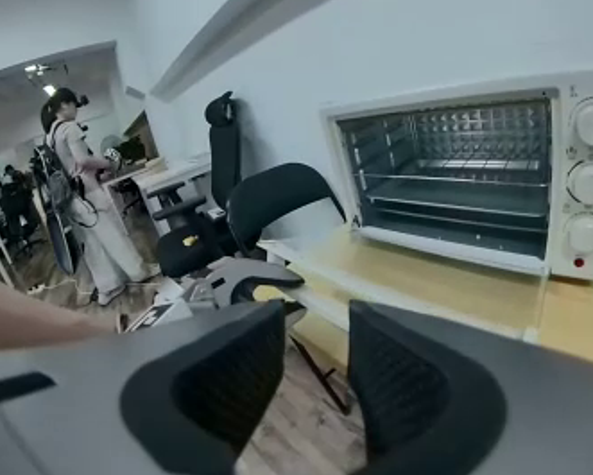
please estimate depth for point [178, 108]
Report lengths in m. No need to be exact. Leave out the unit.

2.22

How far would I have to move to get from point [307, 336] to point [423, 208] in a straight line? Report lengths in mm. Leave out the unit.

294

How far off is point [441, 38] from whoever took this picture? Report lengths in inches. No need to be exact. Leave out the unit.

20

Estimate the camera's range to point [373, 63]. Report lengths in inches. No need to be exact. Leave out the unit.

27

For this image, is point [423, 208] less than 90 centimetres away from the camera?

yes

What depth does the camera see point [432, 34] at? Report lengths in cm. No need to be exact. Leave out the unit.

52

